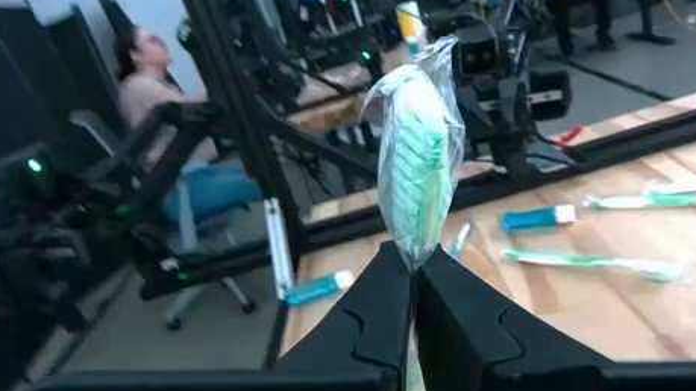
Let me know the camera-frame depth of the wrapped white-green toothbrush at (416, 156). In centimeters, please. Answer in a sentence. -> The camera is 10.1 cm from the wrapped white-green toothbrush at (416, 156).
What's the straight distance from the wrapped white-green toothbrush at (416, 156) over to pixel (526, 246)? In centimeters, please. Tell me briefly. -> That's roughly 55.9 cm.
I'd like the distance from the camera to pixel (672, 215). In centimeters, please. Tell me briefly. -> Somewhere near 56.8 cm.
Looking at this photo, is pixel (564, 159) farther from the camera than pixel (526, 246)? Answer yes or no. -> yes
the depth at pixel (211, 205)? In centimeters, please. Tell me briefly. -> It's roughly 222.3 cm from the lens.
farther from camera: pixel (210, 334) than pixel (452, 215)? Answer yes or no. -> yes
